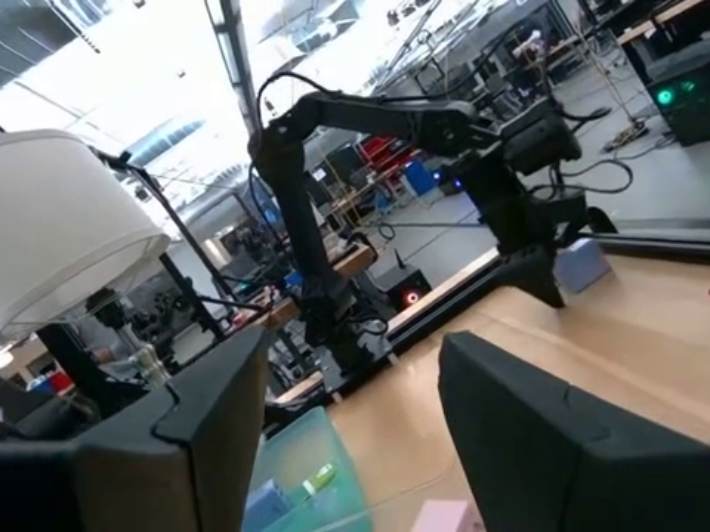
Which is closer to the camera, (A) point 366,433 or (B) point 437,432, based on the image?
(B) point 437,432

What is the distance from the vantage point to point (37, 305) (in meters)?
0.550

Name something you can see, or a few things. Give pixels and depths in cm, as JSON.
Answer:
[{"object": "block", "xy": [583, 268], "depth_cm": 61.8}]

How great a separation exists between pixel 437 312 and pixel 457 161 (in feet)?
0.916

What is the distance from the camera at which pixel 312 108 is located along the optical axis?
0.648 metres

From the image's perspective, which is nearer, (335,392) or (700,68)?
(335,392)

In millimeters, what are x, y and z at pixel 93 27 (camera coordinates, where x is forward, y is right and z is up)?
(2591, -1485, 1360)

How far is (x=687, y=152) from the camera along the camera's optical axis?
3198 millimetres

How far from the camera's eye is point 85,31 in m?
2.549

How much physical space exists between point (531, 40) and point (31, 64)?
14.991 ft

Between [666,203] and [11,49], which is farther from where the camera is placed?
[666,203]

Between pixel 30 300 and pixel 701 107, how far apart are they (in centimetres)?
366.4

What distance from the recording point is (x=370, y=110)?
2.040 feet

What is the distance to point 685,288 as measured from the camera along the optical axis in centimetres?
49.3

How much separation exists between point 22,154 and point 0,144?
0.026 meters

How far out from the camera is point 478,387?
0.286 feet

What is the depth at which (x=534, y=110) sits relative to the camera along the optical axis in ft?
1.844

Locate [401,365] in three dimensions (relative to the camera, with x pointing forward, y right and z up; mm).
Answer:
(735, 68, -150)
